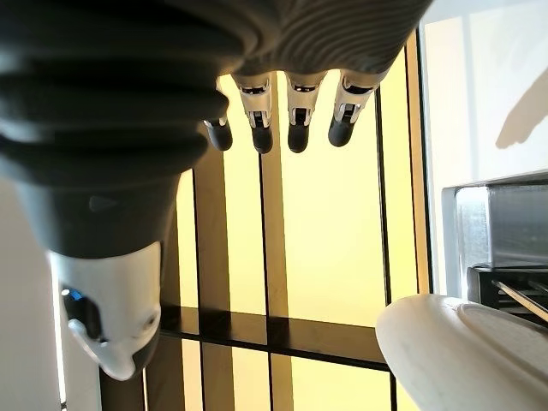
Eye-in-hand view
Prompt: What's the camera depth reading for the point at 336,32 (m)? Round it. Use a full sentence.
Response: Seen from the camera, the point at 336,32 lies at a depth of 0.07 meters.

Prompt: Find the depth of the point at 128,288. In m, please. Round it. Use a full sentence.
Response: The point at 128,288 lies at roughly 0.07 meters from the camera.

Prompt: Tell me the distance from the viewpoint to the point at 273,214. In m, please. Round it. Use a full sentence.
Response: The distance between the lens and the point at 273,214 is 0.72 meters.

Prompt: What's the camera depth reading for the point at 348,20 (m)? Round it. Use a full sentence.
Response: In camera coordinates, the point at 348,20 has a depth of 0.07 meters.

